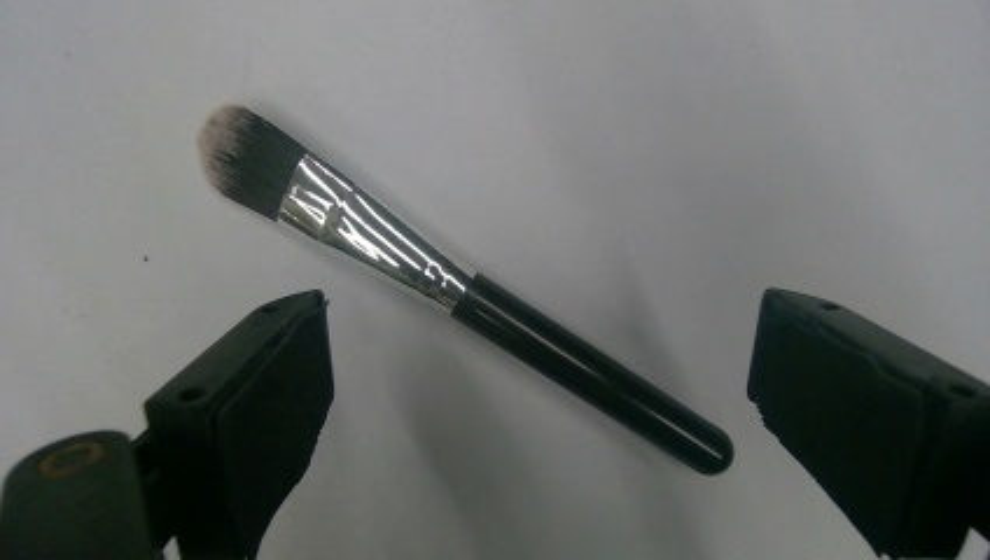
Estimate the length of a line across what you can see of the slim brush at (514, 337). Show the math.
Actual size ≈ 14.2 cm
Endpoints: (203, 130), (718, 473)
Size in pixels = √((718 - 203)² + (473 - 130)²) = 619 px
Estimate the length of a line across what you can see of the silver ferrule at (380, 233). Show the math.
Actual size ≈ 4.5 cm
Endpoints: (290, 186), (467, 279)
Size in pixels = √((467 - 290)² + (279 - 186)²) = 200 px
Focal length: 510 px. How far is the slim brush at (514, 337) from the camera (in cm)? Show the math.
Depth = focal length × actual size / size in pixels = 510 × 14.2 / 619 = 11.7 cm
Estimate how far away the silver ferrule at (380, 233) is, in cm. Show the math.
Depth = focal length × actual size / size in pixels = 510 × 4.5 / 200 = 11.5 cm
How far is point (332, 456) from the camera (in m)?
0.12
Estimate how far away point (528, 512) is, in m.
0.13
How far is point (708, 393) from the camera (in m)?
0.13
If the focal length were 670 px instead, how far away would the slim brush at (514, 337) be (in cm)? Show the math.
Depth = focal length × actual size / size in pixels = 670 × 14.2 / 619 = 15.4 cm
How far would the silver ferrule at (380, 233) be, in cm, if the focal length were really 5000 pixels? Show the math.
Depth = focal length × actual size / size in pixels = 5000 × 4.5 / 200 = 112.5 cm
